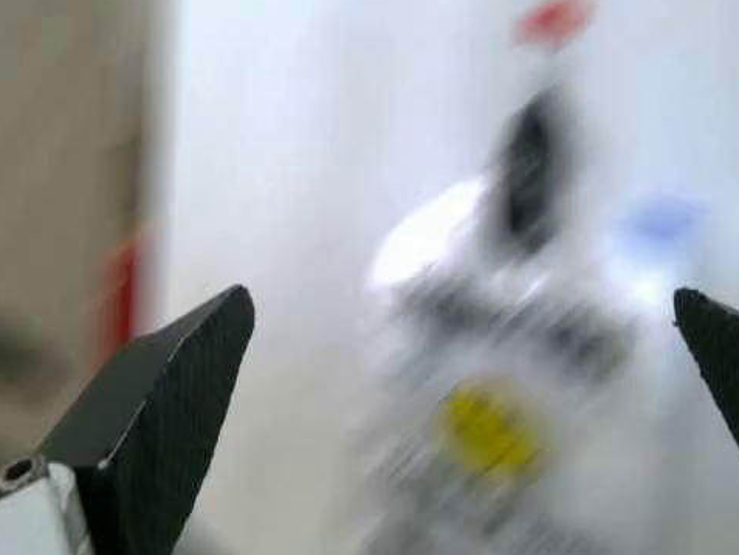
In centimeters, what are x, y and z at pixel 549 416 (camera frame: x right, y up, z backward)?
(15.7, -9.1, -42.5)

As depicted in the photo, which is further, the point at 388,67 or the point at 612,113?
the point at 388,67

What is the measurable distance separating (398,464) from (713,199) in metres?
0.345

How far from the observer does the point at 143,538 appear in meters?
0.079

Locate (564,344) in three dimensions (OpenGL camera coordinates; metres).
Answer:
(0.169, -0.044, -0.422)

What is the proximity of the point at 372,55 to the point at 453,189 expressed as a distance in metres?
0.181

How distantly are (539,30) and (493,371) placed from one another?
260mm

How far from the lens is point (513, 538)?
0.430 meters

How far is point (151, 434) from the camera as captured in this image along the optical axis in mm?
82

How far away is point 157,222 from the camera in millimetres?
934

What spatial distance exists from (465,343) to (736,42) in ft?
0.983

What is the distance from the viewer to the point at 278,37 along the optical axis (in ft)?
2.440

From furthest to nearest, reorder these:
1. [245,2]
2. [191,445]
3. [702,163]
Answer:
[245,2] → [702,163] → [191,445]

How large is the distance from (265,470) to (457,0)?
0.533 meters

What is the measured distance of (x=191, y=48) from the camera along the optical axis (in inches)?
34.67

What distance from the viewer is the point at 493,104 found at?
0.524m

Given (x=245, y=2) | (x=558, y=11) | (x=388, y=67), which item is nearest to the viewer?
(x=558, y=11)

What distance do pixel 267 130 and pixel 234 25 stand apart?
15.8 cm

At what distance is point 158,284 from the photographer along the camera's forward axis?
0.926 m

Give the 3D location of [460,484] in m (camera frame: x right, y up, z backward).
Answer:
(0.088, -0.149, -0.472)

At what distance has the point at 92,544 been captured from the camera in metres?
0.073

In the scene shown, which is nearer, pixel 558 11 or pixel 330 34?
pixel 558 11

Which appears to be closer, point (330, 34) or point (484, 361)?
point (484, 361)
